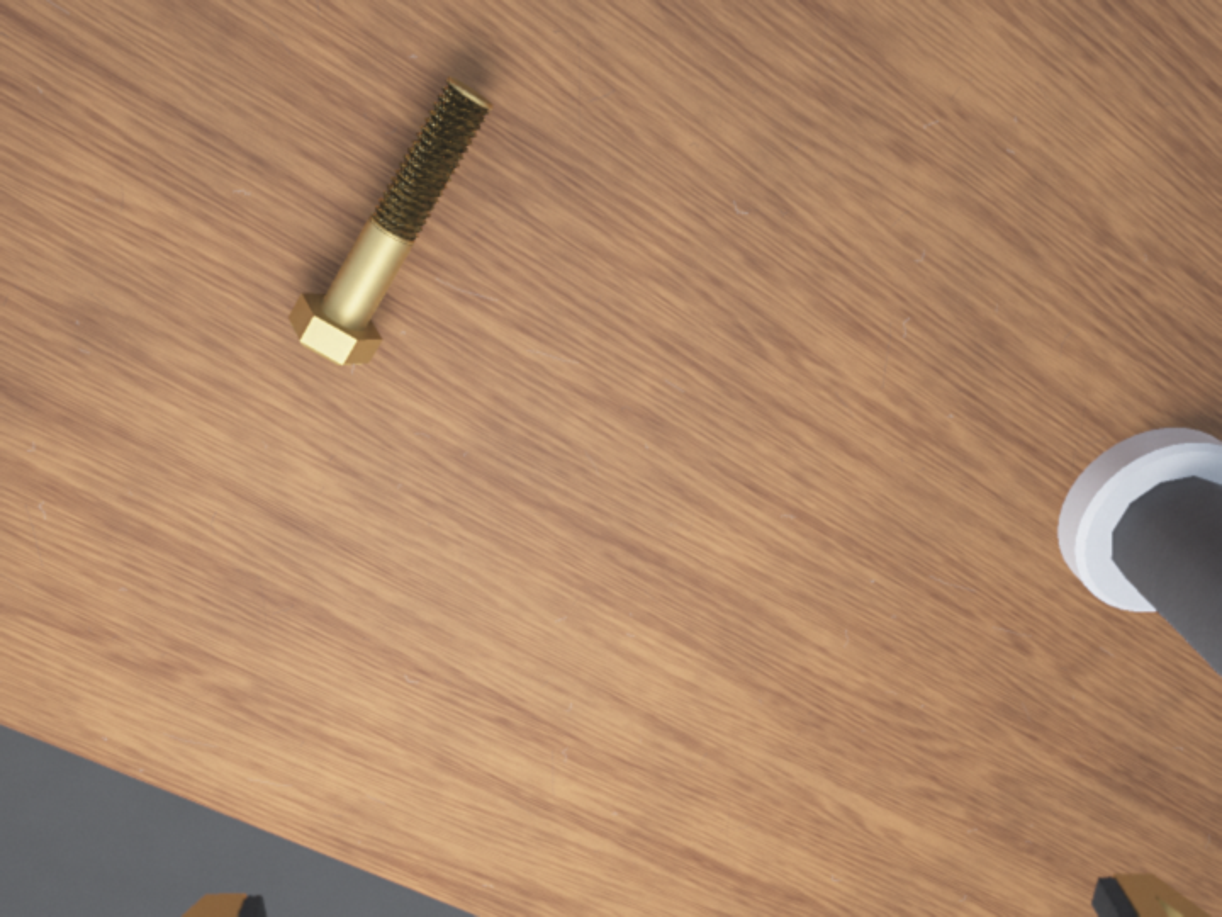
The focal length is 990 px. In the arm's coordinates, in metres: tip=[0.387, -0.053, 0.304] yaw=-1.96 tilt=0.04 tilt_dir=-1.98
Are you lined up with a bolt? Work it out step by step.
Bolt: pixel (389, 233)
Spot straight below the gripper: (581, 255)
Offset right in the image ≈ -0.072 m
Offset up in the image ≈ 0.016 m
Image right, in the arm's axes = (cos(yaw), sin(yaw)) = (cos(-1.96), sin(-1.96)) = (-0.379, -0.925)
Image up, in the arm's axes = (-sin(yaw), cos(yaw)) = (0.925, -0.379)
Move = offset right · image right + offset up · image up = -0.072 · (-0.379, -0.925) + 0.016 · (0.925, -0.379) = (0.042, 0.061) m
Target = tip + move = (0.387, -0.053) + (0.042, 0.061) = (0.429, 0.008) m
Distance to move = √(0.042² + 0.061²) = 0.074 m
Lined up (within 0.02 m)? 0.074 ≥ 0.02, so no
